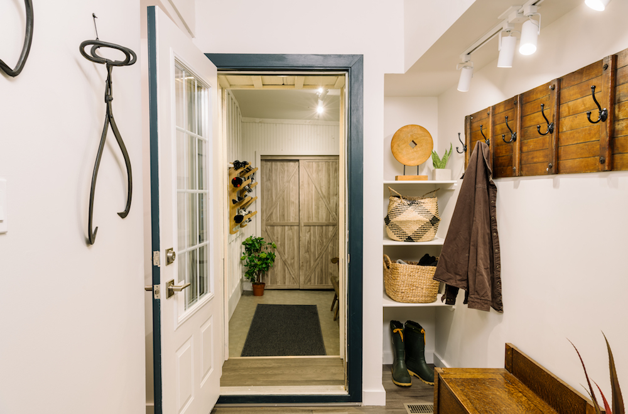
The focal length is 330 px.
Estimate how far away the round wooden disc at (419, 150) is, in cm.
241.0
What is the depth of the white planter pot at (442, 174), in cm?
233.0
